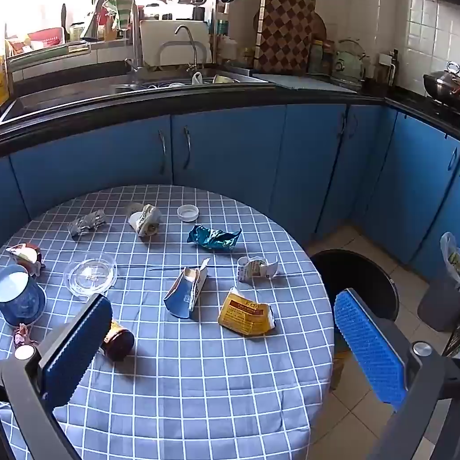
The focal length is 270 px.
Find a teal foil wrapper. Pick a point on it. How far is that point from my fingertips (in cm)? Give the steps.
Where the fingertips would meet: at (225, 291), depth: about 12.9 cm
Teal foil wrapper: at (209, 238), depth: about 43.5 cm
Ahead = object depth - fingertip depth = 43.5 - 12.9 = 30.6 cm
Right of the fingertips: about -2.2 cm
Down from the fingertips: about 0.1 cm
Straight-line distance = sqrt(ahead^2 + right^2 + down^2) = sqrt(30.6^2 + (-2.2)^2 + 0.1^2) = 30.7 cm
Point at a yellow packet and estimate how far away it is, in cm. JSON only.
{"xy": [241, 315], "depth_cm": 31.8}
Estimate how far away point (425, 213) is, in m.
1.07
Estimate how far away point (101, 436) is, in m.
0.20
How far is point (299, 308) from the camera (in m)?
0.36
